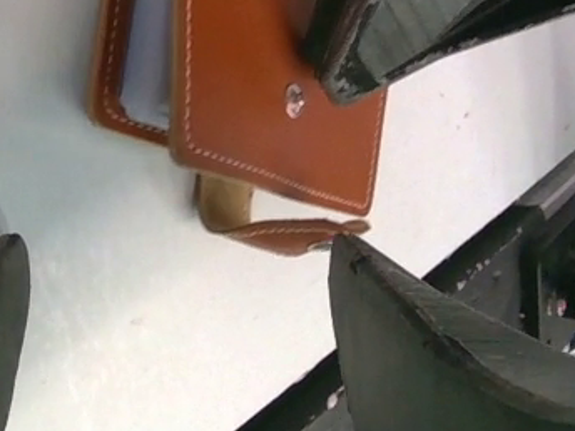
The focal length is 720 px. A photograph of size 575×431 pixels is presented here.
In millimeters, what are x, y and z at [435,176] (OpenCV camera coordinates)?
(59, -16, 302)

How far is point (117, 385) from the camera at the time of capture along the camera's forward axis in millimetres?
176

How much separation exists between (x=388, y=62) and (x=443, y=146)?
0.129 m

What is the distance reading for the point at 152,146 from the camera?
175 millimetres

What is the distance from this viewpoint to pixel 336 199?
0.209 m

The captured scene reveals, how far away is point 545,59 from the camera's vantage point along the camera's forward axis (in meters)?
0.387

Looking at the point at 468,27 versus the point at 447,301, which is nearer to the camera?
the point at 447,301

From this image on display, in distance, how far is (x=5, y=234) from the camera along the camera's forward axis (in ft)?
0.452

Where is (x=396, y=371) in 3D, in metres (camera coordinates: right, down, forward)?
(0.015, 0.022, 0.105)

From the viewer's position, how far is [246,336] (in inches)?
8.46

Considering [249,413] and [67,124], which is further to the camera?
[249,413]

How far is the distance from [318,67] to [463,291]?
16.7 cm

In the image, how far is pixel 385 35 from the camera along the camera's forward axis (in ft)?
0.571

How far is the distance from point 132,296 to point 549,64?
295 mm

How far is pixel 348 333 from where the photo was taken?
133mm

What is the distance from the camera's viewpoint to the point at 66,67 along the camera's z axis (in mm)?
152

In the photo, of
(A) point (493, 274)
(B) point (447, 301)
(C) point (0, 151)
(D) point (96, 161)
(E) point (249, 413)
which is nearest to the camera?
(B) point (447, 301)

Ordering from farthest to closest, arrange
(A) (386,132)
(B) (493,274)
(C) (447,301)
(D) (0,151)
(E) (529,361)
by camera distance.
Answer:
(B) (493,274) > (A) (386,132) > (D) (0,151) > (C) (447,301) > (E) (529,361)

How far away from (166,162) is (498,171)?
21.6 centimetres

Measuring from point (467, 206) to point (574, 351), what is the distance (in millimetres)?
171

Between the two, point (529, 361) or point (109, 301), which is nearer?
point (529, 361)

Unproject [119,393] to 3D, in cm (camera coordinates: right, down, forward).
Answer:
(-4.2, 4.4, 17.7)

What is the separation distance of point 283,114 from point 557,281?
26.5 cm
